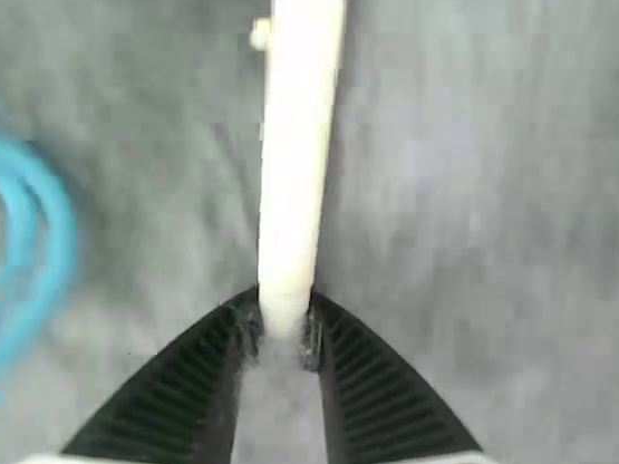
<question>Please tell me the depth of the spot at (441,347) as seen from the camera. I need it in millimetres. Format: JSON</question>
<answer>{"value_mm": 140}</answer>
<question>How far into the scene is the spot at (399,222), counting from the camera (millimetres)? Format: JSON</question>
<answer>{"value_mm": 124}</answer>
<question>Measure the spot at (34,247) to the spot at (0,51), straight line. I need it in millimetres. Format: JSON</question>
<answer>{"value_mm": 46}</answer>
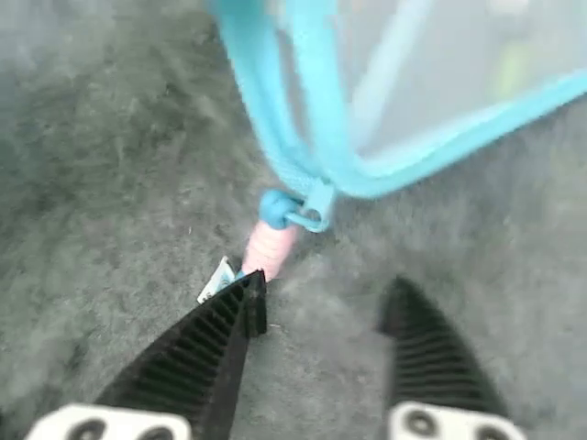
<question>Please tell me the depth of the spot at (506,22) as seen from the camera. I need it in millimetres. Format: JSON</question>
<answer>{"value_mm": 202}</answer>
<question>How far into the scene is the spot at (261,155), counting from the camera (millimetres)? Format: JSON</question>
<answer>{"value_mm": 202}</answer>
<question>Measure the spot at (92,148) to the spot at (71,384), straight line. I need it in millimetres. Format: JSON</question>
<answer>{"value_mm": 112}</answer>
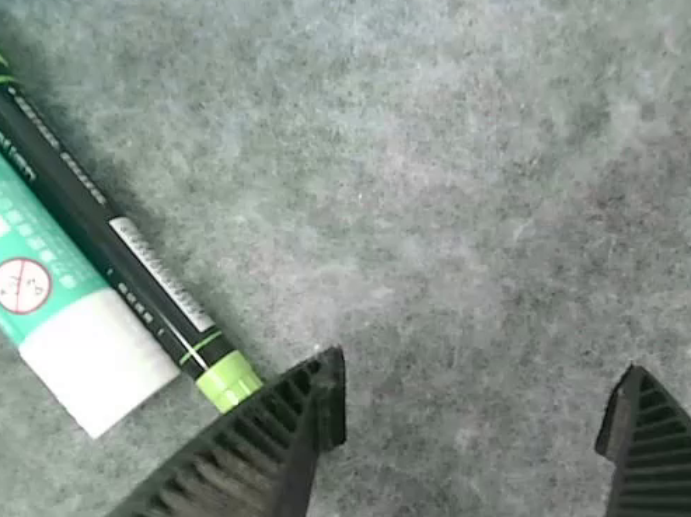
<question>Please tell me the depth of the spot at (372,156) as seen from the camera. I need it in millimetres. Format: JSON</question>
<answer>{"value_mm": 170}</answer>
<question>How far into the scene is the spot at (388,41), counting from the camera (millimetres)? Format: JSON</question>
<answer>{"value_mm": 172}</answer>
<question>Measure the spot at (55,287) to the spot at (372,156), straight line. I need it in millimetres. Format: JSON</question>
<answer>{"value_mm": 82}</answer>
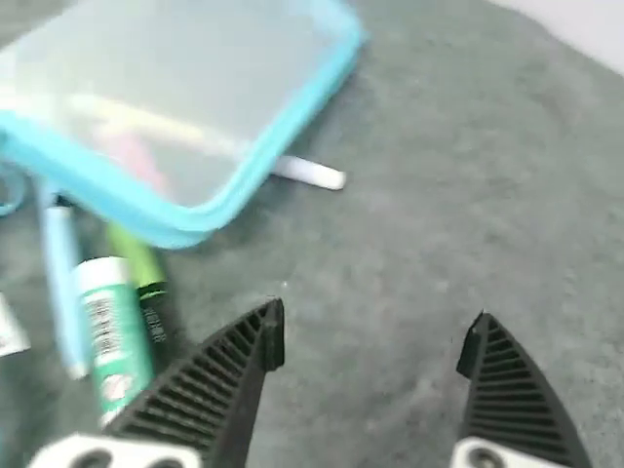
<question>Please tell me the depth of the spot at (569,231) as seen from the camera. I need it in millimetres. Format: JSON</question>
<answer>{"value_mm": 281}</answer>
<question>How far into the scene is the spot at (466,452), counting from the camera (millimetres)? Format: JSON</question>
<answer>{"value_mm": 74}</answer>
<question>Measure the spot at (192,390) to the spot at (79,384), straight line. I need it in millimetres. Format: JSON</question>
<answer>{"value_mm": 118}</answer>
